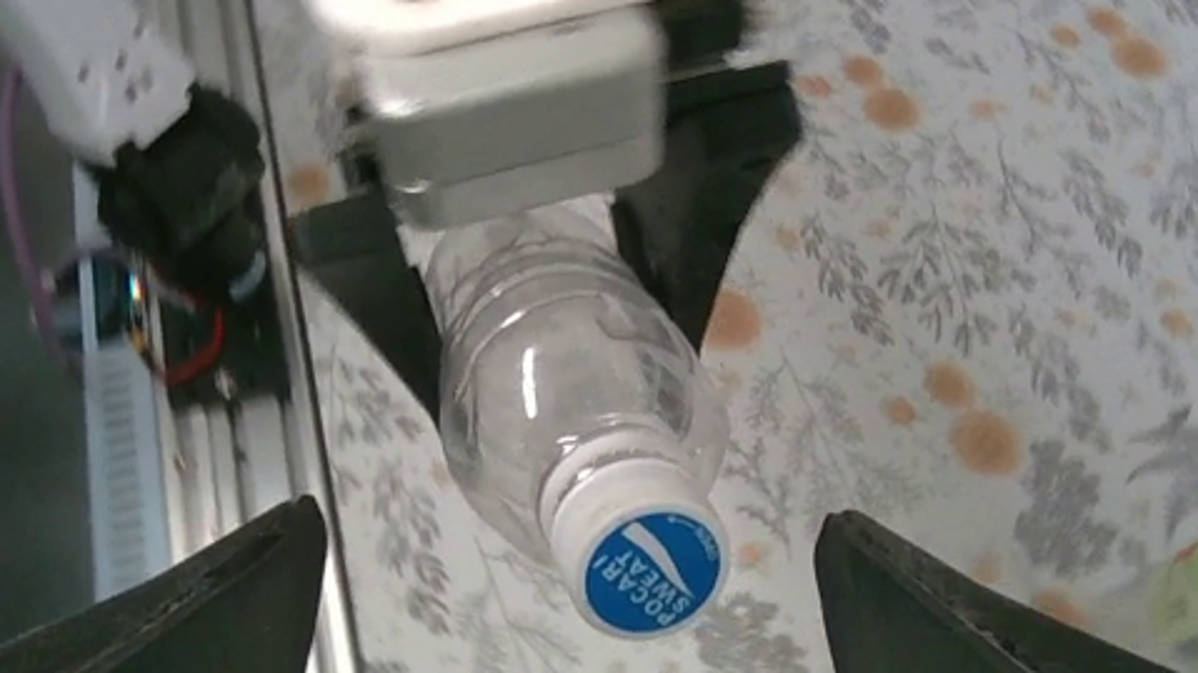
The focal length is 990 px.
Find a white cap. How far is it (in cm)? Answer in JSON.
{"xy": [634, 534], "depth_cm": 16.7}
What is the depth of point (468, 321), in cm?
22.2
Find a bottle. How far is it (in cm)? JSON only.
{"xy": [583, 414], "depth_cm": 19.6}
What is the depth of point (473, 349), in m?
0.216
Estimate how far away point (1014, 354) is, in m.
0.614
